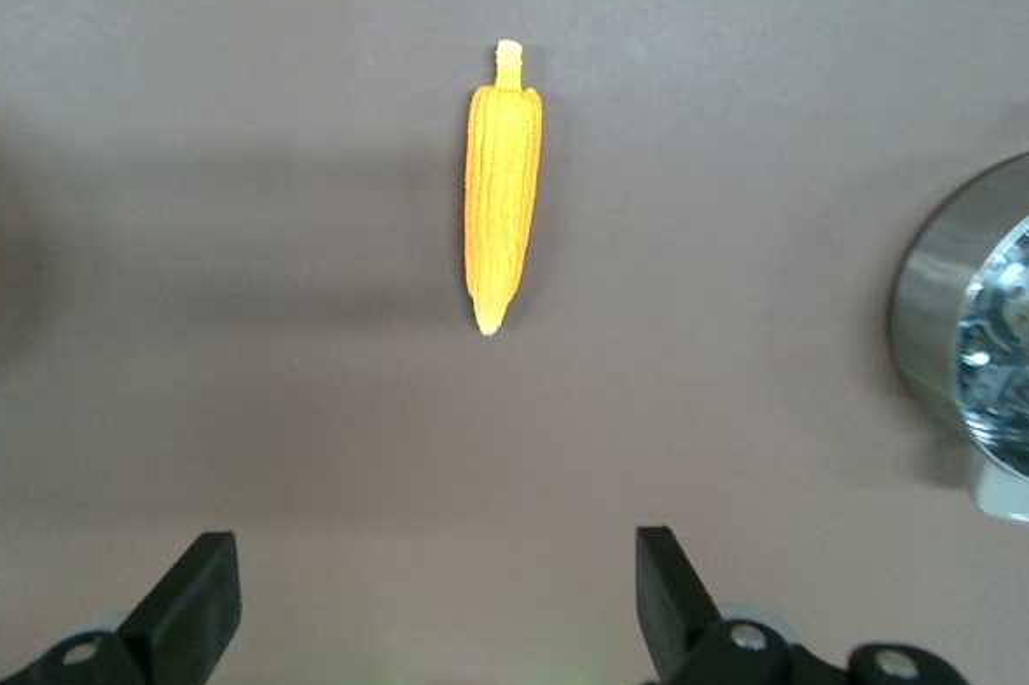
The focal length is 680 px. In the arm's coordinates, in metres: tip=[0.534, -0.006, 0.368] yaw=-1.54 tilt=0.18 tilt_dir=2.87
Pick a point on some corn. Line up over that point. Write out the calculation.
Corn: pixel (505, 112)
Spot straight below the gripper: (488, 245)
Gap right in the picture ≈ 0.013 m
Gap up in the picture ≈ 0.091 m
Picture right, in the arm's axes = (cos(yaw), sin(yaw)) = (cos(-1.54), sin(-1.54)) = (0.031, -1.000)
Picture up, in the arm's axes = (-sin(yaw), cos(yaw)) = (1.000, 0.031)
Move = gap right * picture right + gap up * picture up = 0.013 * (0.031, -1.000) + 0.091 * (1.000, 0.031) = (0.091, -0.010) m
New position = tip + move = (0.534, -0.006) + (0.091, -0.010) = (0.625, -0.016) m
Distance to move = sqrt(0.091^2 + (-0.010)^2) = 0.092 m
Lined up to begin with (within 0.02 m)? 0.092 >= 0.02, so no
